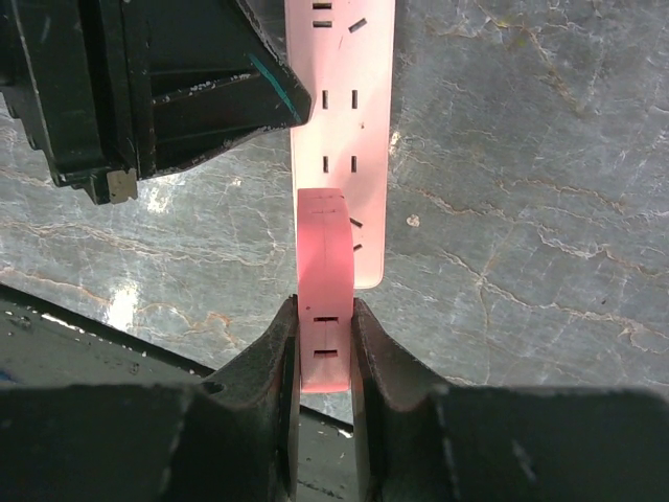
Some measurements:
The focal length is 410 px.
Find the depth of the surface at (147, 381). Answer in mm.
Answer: about 272 mm
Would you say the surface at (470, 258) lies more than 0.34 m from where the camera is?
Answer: no
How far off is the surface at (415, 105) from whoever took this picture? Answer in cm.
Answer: about 20.1 cm
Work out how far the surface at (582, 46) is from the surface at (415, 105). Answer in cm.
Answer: about 8.1 cm
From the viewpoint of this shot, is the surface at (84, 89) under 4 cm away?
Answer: no
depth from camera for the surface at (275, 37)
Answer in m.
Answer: about 0.189 m
